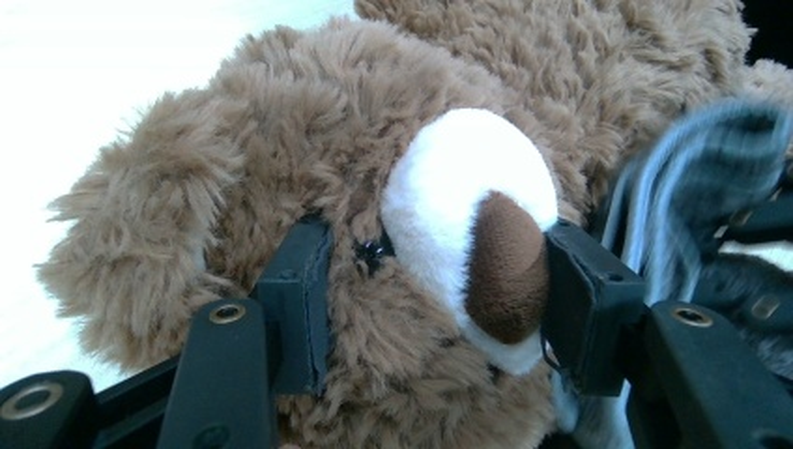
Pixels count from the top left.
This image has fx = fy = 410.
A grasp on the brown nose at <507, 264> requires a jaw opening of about 1.9cm.
